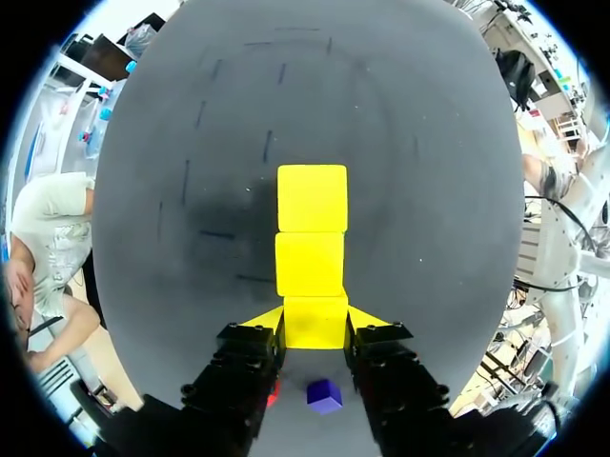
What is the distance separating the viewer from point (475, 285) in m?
0.19

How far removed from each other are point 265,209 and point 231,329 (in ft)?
0.39

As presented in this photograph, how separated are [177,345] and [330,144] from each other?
0.29m

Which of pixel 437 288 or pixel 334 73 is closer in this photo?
pixel 334 73

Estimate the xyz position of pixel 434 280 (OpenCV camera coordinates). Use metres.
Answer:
(0.129, 0.051, 0.184)

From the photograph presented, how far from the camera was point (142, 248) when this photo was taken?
0.565 feet

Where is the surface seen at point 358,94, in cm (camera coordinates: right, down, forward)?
(4.5, -14.1, 16.6)

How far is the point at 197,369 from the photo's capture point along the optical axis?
187mm

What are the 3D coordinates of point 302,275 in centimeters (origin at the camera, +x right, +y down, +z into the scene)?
(-0.5, 2.0, 9.2)

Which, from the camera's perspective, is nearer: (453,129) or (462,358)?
(453,129)

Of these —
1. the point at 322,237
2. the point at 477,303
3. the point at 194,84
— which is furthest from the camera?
the point at 477,303

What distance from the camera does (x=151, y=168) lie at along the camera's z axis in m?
0.17

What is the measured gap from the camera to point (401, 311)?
0.18 meters

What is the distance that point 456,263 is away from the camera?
18.3 centimetres

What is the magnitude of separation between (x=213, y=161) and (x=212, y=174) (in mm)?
13

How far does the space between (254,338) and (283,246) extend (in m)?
0.04

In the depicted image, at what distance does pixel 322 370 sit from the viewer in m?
0.19

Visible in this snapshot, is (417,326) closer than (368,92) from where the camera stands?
No

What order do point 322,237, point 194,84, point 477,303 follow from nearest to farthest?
1. point 322,237
2. point 194,84
3. point 477,303

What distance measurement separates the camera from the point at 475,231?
0.18m

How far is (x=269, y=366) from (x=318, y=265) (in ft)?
0.16

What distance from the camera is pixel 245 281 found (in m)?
0.18

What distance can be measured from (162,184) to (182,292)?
0.395ft
